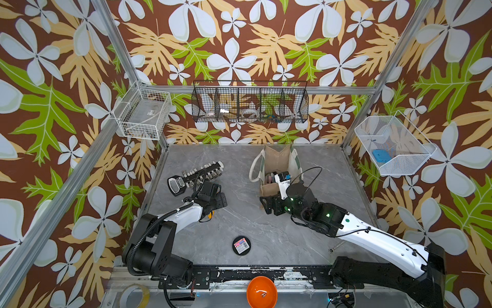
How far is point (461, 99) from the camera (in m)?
0.58
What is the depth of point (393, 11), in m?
0.72
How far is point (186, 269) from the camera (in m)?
0.65
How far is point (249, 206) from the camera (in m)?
0.95
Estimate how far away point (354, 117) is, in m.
1.10
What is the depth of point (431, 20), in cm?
69.0
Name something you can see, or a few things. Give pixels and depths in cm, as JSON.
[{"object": "blue object in basket", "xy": [381, 156], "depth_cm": 82.3}, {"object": "orange bowl", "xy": [262, 291], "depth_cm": 71.9}, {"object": "small metal wrench", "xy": [331, 250], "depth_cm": 82.2}, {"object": "tape roll", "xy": [145, 299], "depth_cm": 68.1}, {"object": "round black tin", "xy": [241, 245], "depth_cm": 82.0}, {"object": "black wire basket", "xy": [224, 101], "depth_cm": 99.7}]
